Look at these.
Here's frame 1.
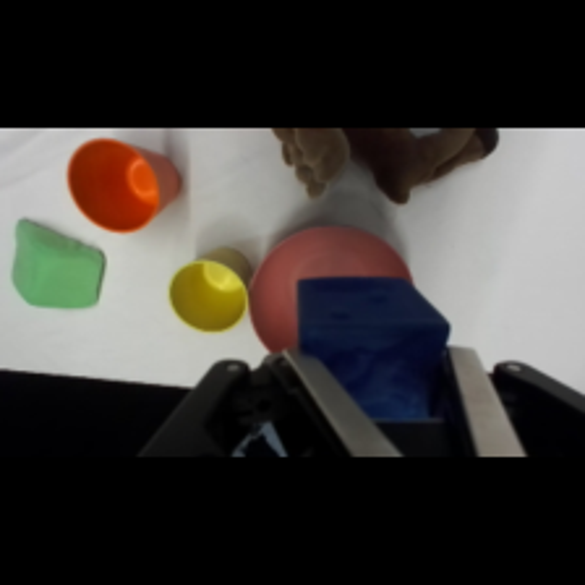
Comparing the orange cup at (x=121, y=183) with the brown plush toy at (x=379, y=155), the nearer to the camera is the brown plush toy.
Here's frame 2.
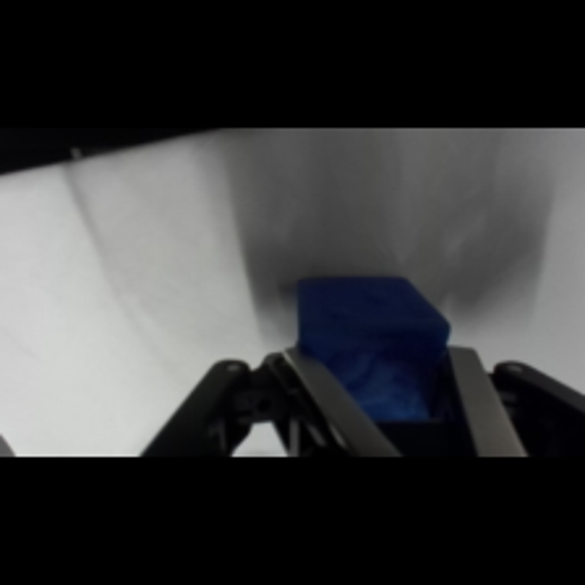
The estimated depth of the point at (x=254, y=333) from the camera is 178mm.
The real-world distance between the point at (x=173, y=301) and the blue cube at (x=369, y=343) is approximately 114mm.
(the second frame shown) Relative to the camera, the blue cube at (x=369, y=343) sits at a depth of 111mm.
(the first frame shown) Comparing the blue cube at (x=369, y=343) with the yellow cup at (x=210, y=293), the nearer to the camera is the blue cube.
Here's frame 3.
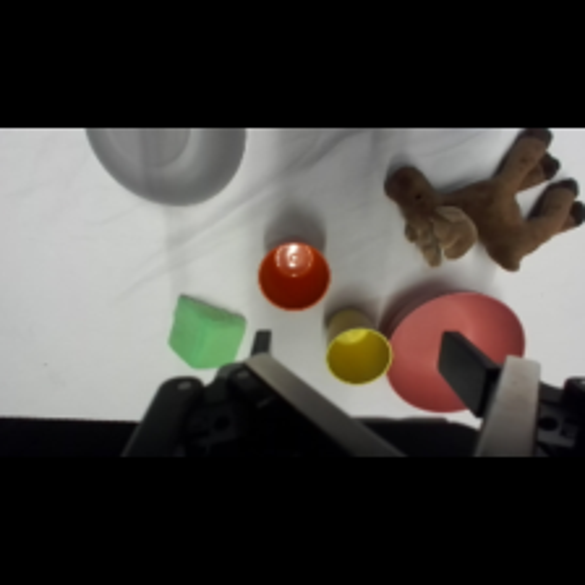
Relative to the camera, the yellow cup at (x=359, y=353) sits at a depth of 439mm.
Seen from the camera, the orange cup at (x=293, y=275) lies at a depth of 420mm.
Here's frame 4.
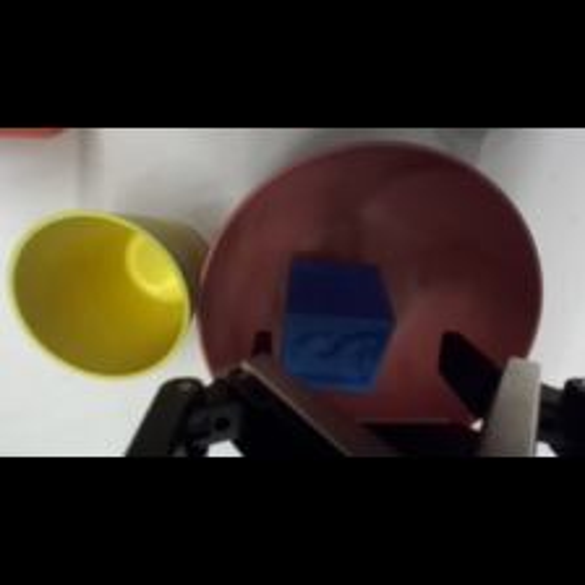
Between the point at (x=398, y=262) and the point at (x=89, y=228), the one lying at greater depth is the point at (x=398, y=262).
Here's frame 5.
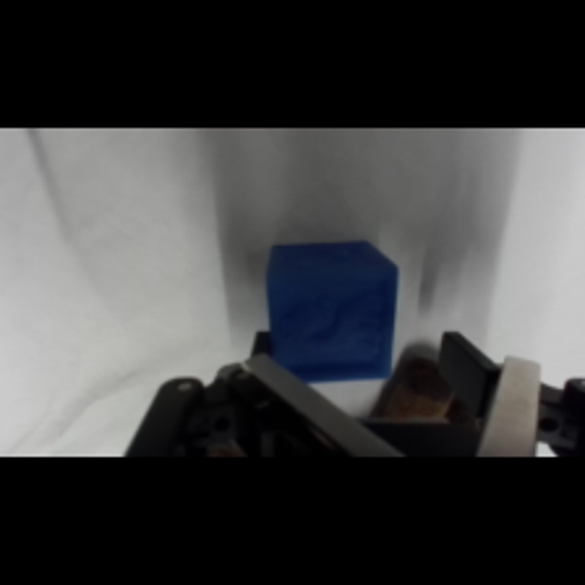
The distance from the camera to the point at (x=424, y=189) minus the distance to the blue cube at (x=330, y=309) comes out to 27mm.
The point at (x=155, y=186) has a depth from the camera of 164mm.
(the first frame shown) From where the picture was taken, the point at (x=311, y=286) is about 146mm away.
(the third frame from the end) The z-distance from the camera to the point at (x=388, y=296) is 437mm.
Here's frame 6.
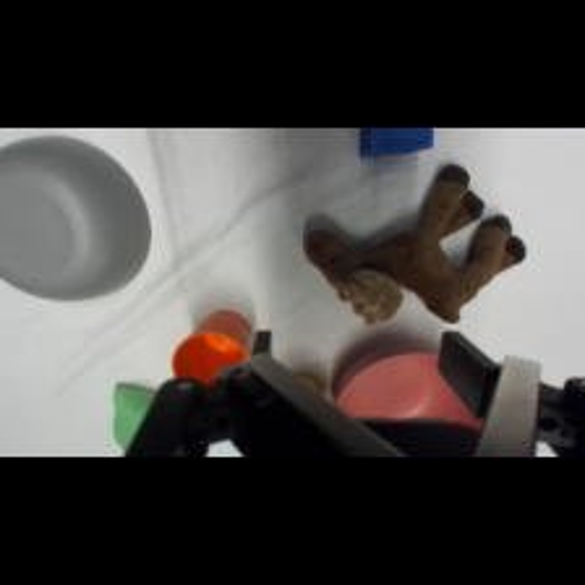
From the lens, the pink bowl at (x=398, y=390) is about 419mm away.
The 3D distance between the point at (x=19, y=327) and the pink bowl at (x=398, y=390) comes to 488mm.
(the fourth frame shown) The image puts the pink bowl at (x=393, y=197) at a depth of 184mm.
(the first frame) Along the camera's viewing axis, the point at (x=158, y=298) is 401mm out.
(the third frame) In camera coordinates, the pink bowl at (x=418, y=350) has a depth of 462mm.
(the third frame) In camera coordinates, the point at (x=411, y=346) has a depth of 459mm.
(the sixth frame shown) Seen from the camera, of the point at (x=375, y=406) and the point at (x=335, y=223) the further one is the point at (x=375, y=406).
